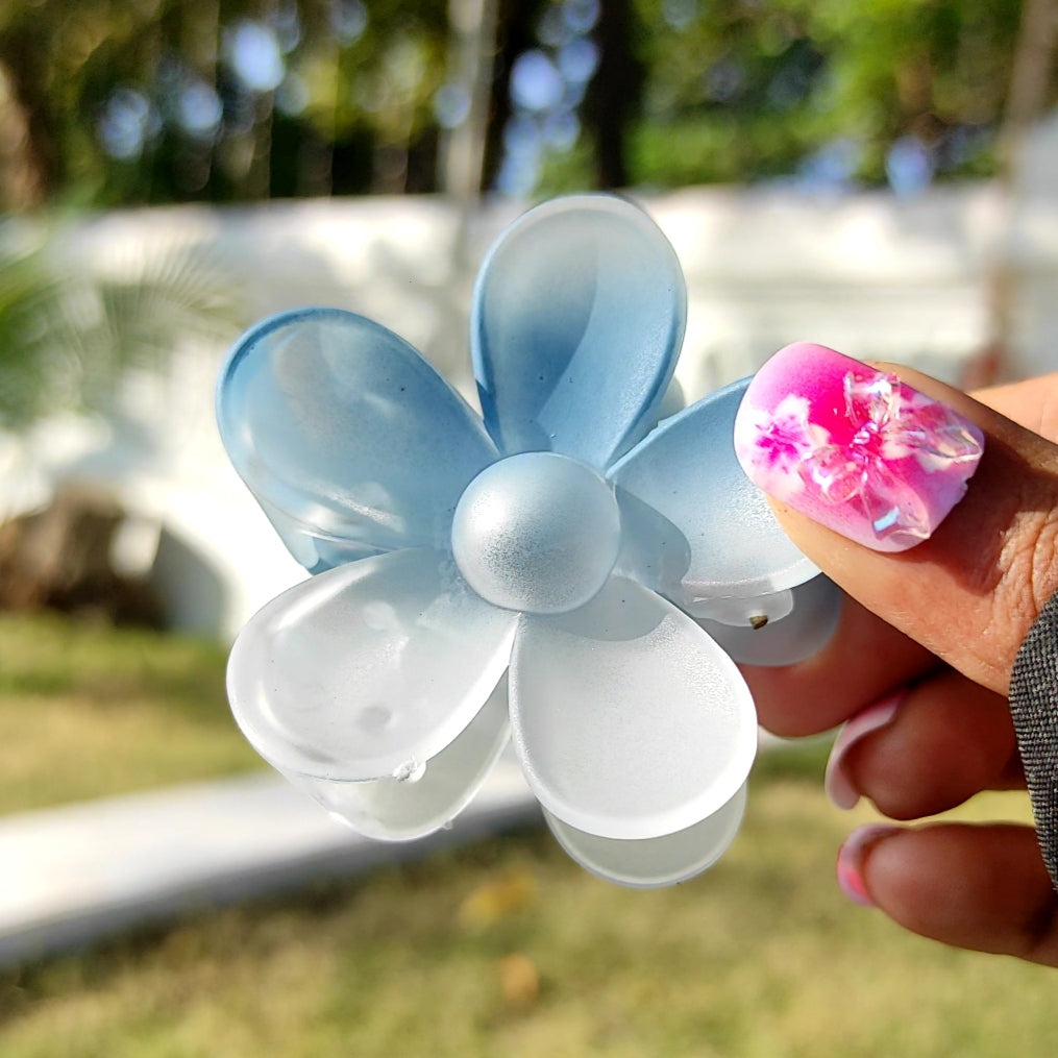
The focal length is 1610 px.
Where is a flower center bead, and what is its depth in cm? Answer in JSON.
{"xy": [537, 533], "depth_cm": 16.5}
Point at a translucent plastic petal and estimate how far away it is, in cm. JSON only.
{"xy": [367, 667], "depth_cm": 17.2}
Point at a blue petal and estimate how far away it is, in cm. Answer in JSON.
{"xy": [346, 436], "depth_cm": 17.6}
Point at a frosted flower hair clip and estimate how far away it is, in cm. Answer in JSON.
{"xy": [514, 561], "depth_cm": 16.7}
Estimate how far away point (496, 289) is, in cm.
17.5
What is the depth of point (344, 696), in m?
0.17
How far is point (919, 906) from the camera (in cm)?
21.8
